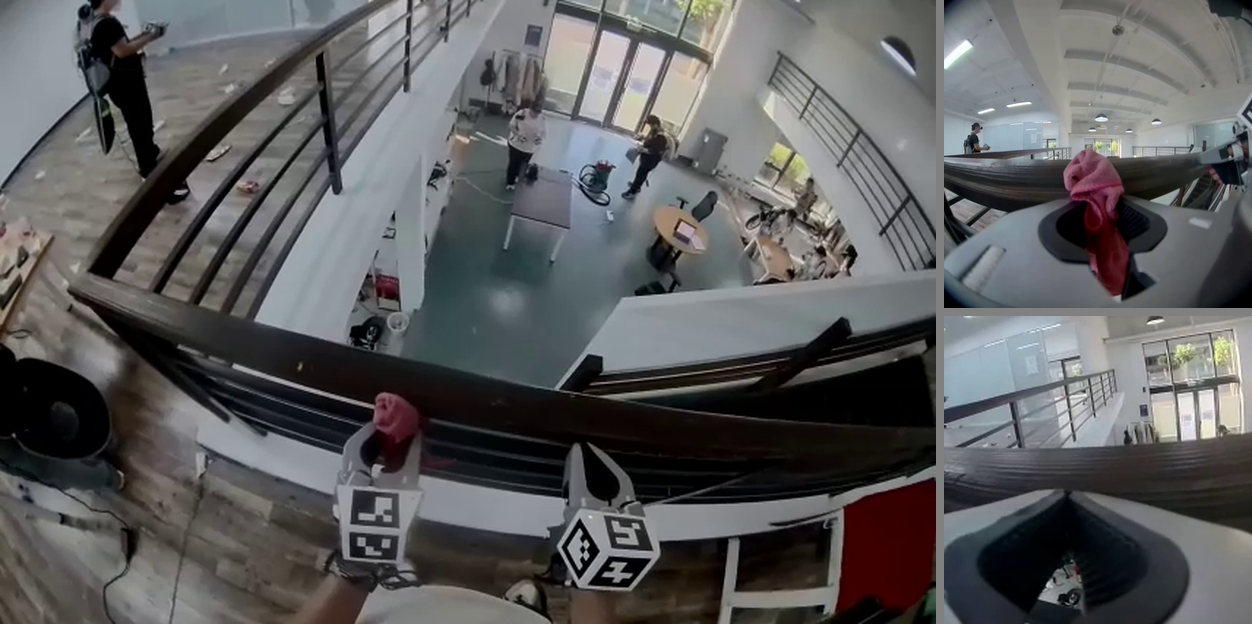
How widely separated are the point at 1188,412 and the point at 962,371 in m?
7.968

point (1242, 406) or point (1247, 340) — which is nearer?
point (1247, 340)

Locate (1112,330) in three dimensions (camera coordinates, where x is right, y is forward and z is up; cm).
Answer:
(62.7, 581.5, 460.3)

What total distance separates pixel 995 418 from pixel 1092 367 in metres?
3.121

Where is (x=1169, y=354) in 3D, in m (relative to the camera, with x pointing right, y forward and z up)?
(2.689, 6.335, 3.840)

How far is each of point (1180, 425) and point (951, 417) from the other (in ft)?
25.805

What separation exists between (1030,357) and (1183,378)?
17.698ft

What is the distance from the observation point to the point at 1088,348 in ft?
14.239

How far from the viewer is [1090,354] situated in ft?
14.696

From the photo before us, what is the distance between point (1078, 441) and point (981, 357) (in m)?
4.192

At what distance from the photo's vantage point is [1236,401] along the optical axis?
6865 mm

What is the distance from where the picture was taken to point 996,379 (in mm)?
4702

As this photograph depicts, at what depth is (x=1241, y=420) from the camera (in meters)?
6.961

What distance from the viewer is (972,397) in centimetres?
507.1

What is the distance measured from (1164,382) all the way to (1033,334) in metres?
4.919

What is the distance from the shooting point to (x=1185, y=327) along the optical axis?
5.431 metres

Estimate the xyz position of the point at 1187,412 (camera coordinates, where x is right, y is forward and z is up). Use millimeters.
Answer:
(3405, 7355, 1969)

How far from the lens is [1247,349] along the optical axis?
5.571 metres

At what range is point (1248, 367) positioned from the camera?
5858 millimetres

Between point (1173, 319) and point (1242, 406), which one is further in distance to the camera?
point (1242, 406)
